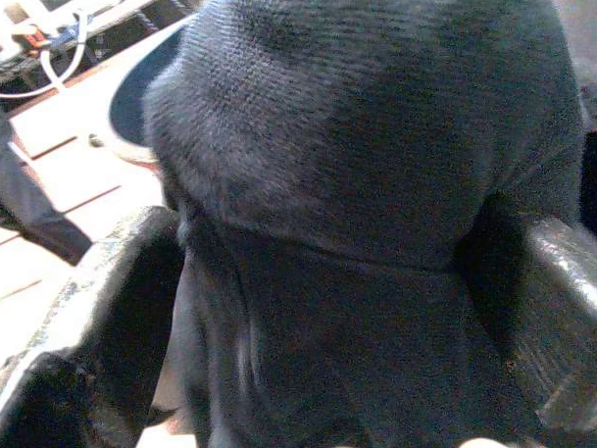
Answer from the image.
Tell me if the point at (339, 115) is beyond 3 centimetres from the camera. Yes
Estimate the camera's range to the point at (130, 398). 6.9 centimetres
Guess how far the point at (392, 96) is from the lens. 6.1 centimetres
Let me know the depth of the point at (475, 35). 6.7 centimetres
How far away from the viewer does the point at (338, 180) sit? 7.0 centimetres
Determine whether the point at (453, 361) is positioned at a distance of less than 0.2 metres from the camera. Yes
